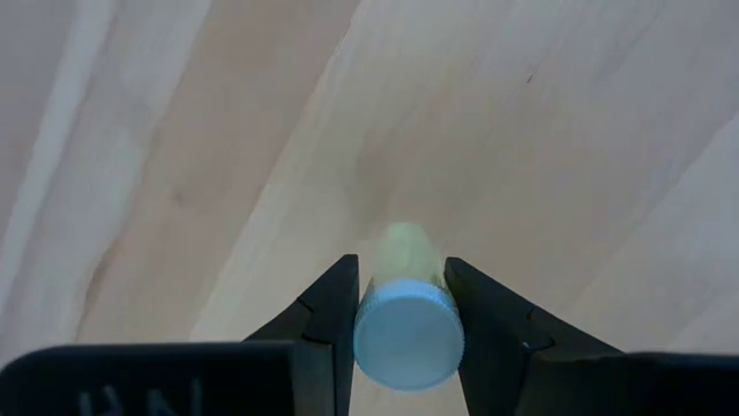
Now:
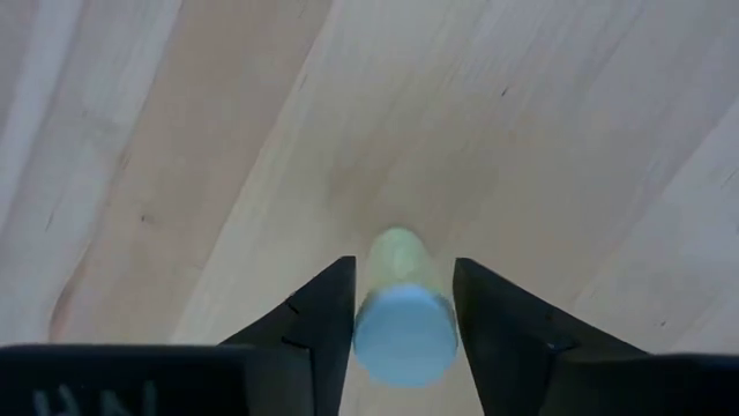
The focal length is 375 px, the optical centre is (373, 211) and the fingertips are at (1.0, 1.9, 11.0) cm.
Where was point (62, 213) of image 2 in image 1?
[99, 191]
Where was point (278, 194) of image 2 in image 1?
[303, 182]
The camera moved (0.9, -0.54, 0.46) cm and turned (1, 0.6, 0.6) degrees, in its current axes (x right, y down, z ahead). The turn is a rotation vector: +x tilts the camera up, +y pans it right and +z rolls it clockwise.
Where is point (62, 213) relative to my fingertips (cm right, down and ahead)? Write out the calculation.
Match in image 1: (99, 191)
Lens distortion: small
Corrected for the turn = (99, 191) rotated by (-1, -0.6, -0.6) degrees = (93, 200)
Disparity in x = 93 - 62 = 31 px
Pixels from centre = 93 - 373 = -280 px
Depth = (focal length * move right - pixels from centre * move ahead) / disparity = (375 * 0.9 - (-280) * 0.46) / 31 = (337.5 - (-128.8)) / 31 = 466.3 / 31 = 15.0 cm
Right of the camera: about -12.6 cm
Down from the camera: about 0.1 cm
From the fingertips = (right, down, depth) - fingertips = (-12.6, 0.1, 15.0) - (1.0, 1.9, 11.0) = (-13.6, -1.8, 4.0) cm
Would closing now pinch that exact spot? no
